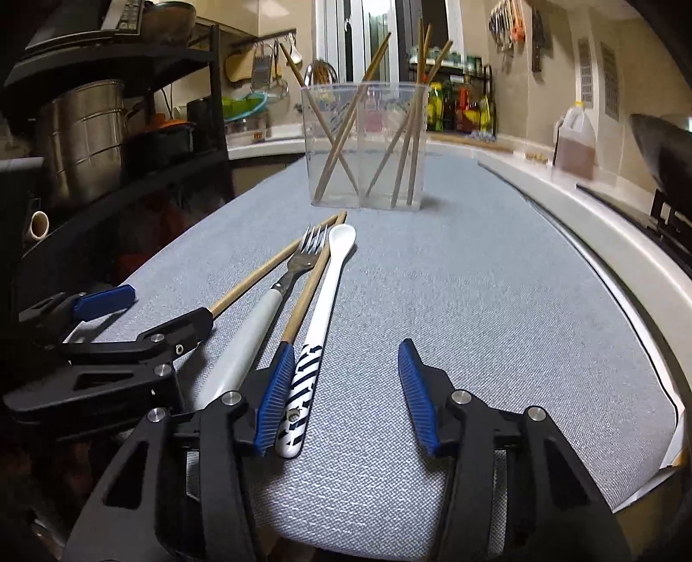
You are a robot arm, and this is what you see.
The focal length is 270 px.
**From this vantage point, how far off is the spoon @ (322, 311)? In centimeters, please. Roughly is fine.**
15

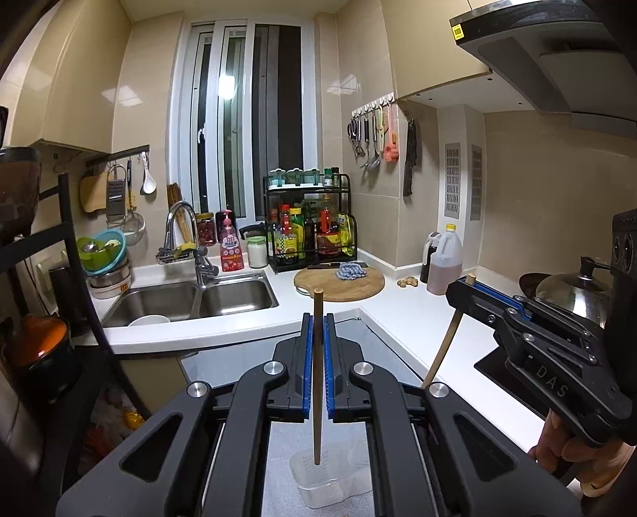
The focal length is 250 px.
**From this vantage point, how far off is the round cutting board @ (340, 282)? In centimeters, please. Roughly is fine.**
90

